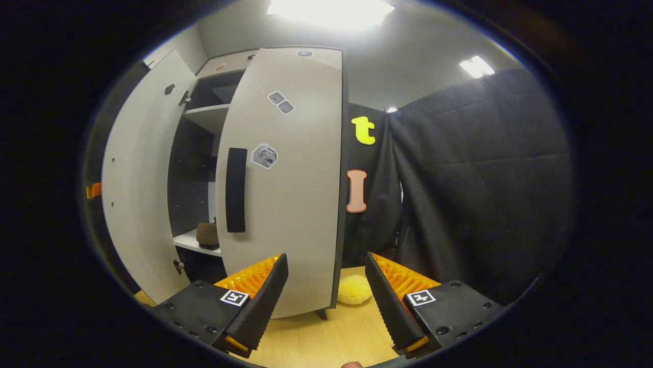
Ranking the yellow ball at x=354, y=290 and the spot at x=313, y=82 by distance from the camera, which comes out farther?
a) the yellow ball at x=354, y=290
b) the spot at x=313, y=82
a
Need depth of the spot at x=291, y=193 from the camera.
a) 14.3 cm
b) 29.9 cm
b
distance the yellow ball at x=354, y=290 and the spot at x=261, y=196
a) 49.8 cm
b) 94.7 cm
a
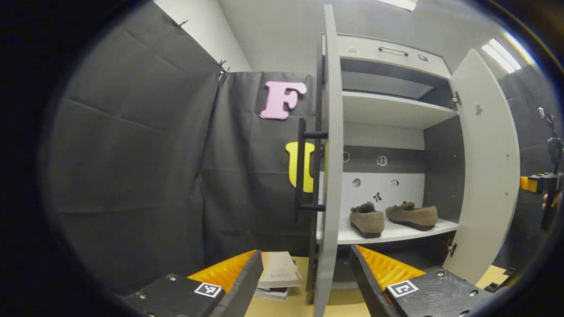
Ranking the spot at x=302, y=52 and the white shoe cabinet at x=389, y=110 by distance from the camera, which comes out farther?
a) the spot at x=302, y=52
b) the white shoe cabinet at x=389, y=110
a
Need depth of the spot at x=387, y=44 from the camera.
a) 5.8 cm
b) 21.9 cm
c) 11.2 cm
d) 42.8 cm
d
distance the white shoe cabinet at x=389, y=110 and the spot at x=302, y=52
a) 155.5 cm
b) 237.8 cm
b
